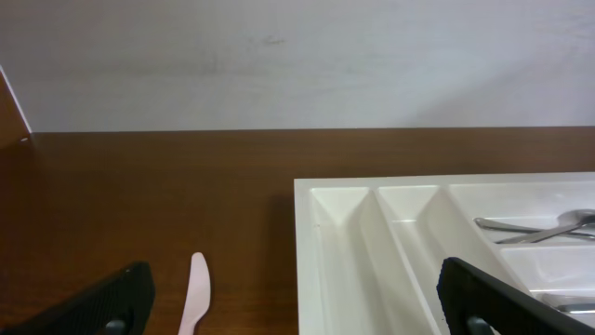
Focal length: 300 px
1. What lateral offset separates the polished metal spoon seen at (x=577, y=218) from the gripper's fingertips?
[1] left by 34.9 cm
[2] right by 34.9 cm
[2] right by 34.9 cm
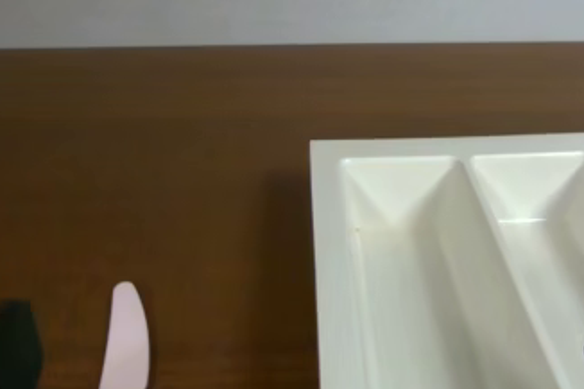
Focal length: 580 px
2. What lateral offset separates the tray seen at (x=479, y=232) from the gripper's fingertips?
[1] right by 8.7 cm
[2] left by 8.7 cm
[1] right by 8.7 cm
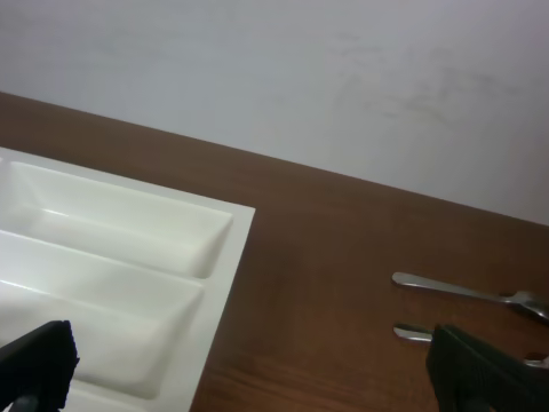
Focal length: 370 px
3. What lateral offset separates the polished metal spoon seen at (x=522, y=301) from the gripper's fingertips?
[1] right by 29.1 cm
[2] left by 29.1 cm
[1] right by 29.1 cm
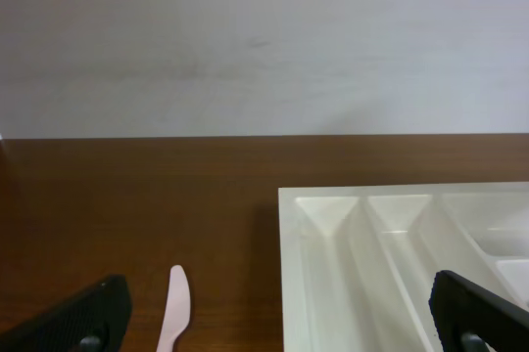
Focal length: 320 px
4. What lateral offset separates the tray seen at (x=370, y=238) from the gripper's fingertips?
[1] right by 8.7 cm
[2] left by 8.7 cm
[1] right by 8.7 cm
